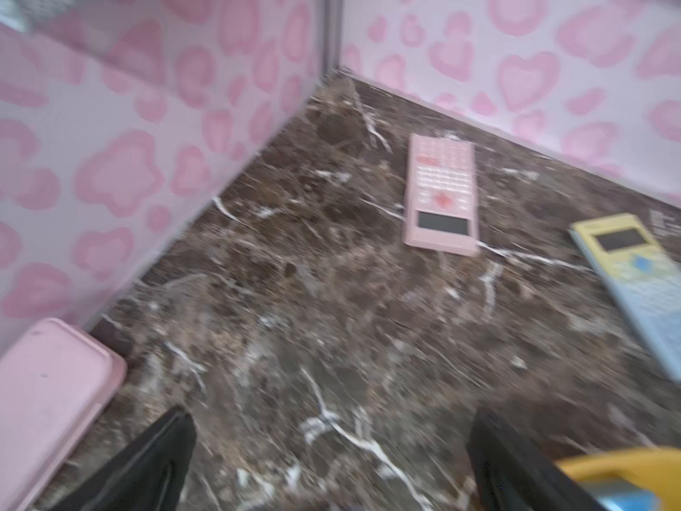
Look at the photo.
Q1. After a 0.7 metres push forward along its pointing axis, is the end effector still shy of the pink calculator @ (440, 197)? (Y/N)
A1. N

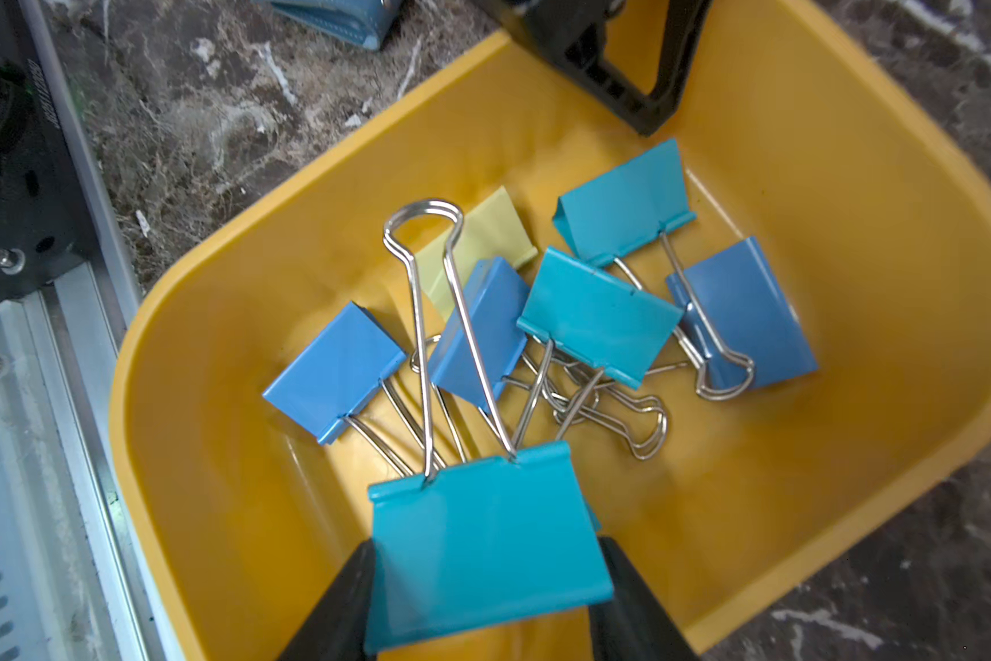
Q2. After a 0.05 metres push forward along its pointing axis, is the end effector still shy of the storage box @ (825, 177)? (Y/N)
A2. Y

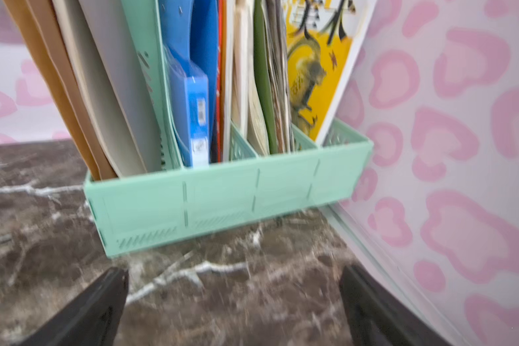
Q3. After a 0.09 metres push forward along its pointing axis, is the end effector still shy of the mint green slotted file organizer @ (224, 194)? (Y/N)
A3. Y

